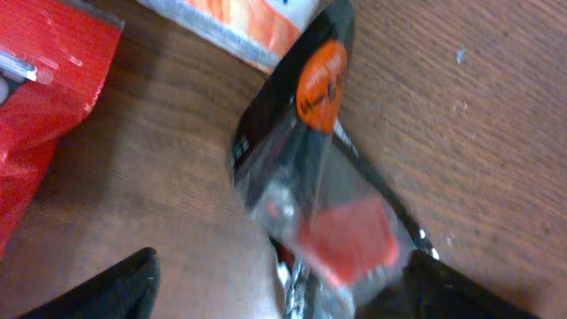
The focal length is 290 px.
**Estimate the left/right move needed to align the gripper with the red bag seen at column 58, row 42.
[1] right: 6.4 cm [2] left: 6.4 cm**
[2]

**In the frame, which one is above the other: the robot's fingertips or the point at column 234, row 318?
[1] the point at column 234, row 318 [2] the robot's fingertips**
[2]

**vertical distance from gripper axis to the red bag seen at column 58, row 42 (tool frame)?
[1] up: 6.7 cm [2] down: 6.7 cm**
[1]

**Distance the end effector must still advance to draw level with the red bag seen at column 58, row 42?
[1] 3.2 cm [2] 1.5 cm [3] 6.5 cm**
[2]

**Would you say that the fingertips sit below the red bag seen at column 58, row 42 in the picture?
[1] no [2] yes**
[2]

